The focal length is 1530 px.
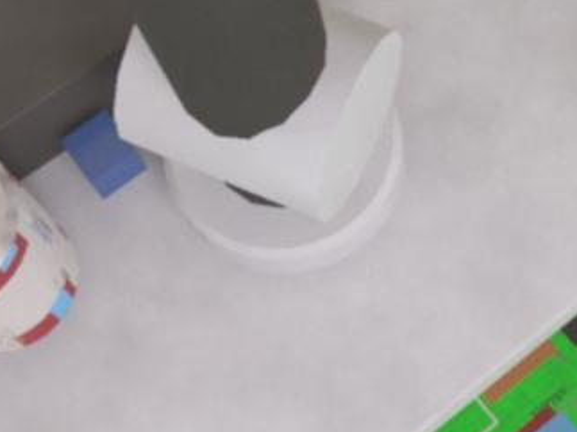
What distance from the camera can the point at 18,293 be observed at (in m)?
0.689

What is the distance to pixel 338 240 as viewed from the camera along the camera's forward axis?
28.21 inches

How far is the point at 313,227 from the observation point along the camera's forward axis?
717 mm

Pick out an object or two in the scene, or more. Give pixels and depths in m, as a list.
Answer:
- cube (104, 154): 0.749 m

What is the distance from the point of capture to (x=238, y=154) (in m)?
0.636

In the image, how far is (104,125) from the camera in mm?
753

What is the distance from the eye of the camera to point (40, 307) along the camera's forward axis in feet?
2.360
